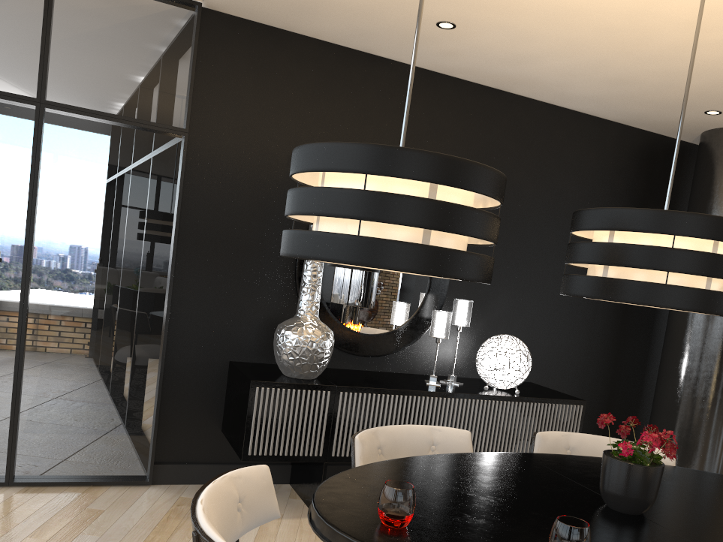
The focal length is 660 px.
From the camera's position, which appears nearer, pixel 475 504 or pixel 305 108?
pixel 475 504

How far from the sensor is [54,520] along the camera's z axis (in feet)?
10.4

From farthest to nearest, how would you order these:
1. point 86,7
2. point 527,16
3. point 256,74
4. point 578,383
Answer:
point 578,383 > point 256,74 > point 86,7 > point 527,16

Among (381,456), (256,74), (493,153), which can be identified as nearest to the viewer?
(381,456)

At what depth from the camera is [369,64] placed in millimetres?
4225

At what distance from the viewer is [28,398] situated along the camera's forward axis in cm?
357

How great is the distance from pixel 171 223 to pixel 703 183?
3.68m

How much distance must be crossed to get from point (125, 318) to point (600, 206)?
3410 millimetres

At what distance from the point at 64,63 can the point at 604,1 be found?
268cm

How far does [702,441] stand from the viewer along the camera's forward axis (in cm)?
461

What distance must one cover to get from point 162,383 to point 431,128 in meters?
2.33

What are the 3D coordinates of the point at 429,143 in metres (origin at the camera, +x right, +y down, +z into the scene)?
(0.44, -0.83, 4.41)

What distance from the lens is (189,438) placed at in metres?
3.91

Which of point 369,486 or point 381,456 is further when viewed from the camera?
point 381,456

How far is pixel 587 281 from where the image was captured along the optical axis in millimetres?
1916

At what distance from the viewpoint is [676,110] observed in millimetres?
4509

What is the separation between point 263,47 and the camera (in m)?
3.98

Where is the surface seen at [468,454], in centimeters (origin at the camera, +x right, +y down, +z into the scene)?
(41, 70, 247)

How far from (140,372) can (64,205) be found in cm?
100

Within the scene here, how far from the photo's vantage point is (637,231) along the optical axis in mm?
1820

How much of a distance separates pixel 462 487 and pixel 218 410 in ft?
7.41

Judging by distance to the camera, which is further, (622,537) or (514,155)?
(514,155)

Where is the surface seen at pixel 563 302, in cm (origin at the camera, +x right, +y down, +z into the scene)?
(149, 23, 489)
